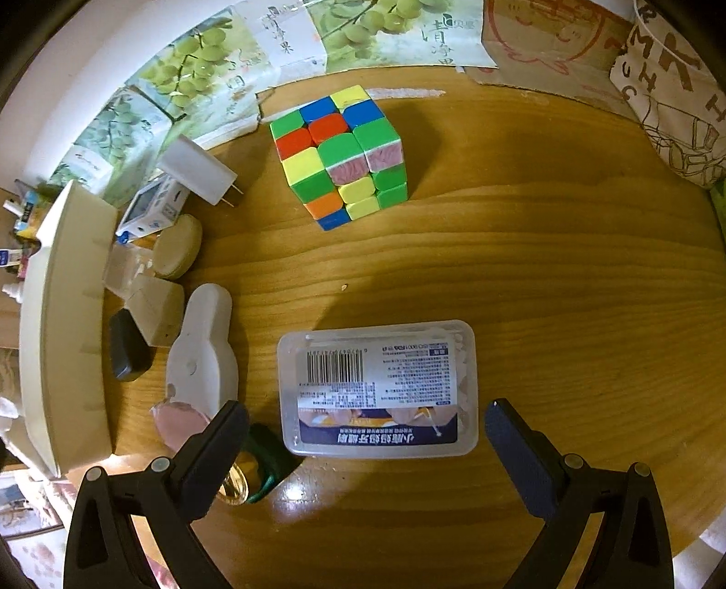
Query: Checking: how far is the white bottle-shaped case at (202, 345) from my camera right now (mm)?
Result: 155 mm.
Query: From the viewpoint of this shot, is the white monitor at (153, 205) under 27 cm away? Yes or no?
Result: Yes.
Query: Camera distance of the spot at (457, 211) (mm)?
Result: 160 mm.
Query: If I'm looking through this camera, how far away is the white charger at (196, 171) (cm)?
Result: 15.5 cm.
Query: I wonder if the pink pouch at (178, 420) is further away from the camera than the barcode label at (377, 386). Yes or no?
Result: Yes.
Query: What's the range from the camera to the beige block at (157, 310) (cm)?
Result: 16.6 cm.
